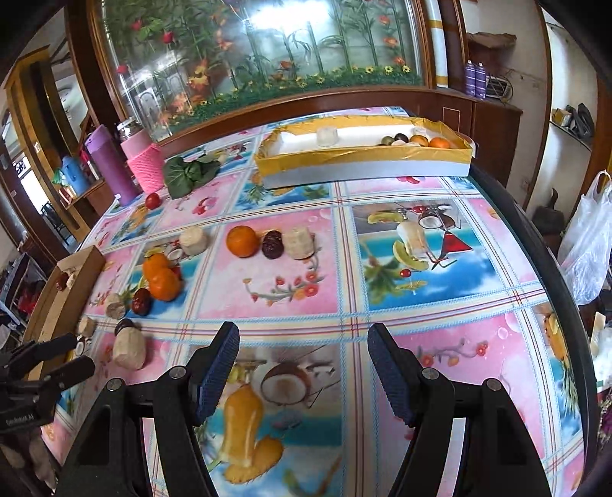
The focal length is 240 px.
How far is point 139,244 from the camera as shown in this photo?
0.989 feet

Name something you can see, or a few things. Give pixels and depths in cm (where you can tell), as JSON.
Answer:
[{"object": "pale chunk", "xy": [301, 244], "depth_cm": 20.1}, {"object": "dark plum", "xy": [272, 244], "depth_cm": 21.4}, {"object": "yellow-rimmed tray", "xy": [363, 159], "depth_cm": 25.4}, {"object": "plastic bag", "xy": [585, 245]}]

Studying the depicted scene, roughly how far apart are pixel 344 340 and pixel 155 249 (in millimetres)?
273

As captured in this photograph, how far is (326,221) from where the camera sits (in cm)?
23.9

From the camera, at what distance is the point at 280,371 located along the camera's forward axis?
148mm

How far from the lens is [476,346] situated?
0.124m

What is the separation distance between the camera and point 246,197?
30.9 centimetres

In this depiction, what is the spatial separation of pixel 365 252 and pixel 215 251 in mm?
156

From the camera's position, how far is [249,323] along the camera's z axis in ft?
0.588

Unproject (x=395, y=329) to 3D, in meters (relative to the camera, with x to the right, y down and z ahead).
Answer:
(0.065, 0.046, 0.151)

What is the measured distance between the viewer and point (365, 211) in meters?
0.237

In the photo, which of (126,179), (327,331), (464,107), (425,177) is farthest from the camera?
(464,107)

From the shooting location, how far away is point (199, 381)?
0.225 feet

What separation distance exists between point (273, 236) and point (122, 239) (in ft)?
1.069

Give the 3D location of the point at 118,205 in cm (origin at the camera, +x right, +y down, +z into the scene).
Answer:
(-50.0, -16.0, 47.9)

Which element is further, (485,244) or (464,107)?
(464,107)

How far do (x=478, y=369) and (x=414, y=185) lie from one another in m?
0.222

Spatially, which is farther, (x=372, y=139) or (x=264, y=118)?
(x=264, y=118)
